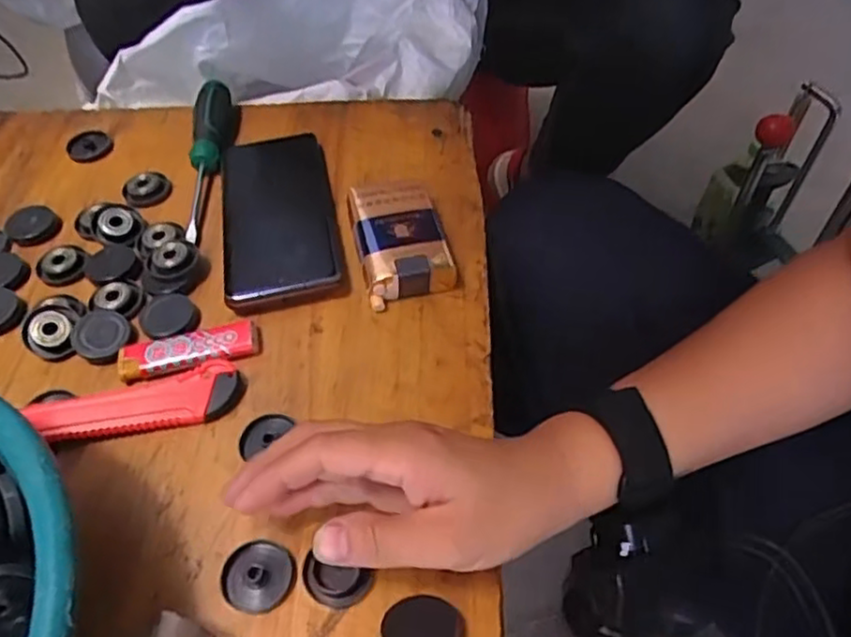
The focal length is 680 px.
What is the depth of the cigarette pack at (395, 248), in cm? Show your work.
Opposite edges: (389, 184), (416, 296)
Real size across the line of sight ≈ 7.5 cm
Size in pixels = sqrt((416 - 389)^2 + (296 - 184)^2) = 115 px
Distance = focal length * real size / size in pixels = 680 * 7.5 / 115 = 44.3 cm
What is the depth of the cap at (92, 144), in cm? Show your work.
Opposite edges: (66, 146), (113, 146)
Real size across the line of sight ≈ 3.8 cm
Size in pixels = 113 - 66 = 47 px
Distance = focal length * real size / size in pixels = 680 * 3.8 / 47 = 55.0 cm
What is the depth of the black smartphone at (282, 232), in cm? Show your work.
Opposite edges: (283, 137), (282, 301)
Real size across the line of sight ≈ 11.4 cm
Size in pixels = sqrt((283 - 282)^2 + (301 - 137)^2) = 164 px
Distance = focal length * real size / size in pixels = 680 * 11.4 / 164 = 47.3 cm
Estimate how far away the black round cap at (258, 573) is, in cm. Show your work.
Opposite edges: (220, 576), (295, 576)
Real size across the line of sight ≈ 3.5 cm
Size in pixels = 295 - 220 = 75 px
Distance = focal length * real size / size in pixels = 680 * 3.5 / 75 = 31.7 cm
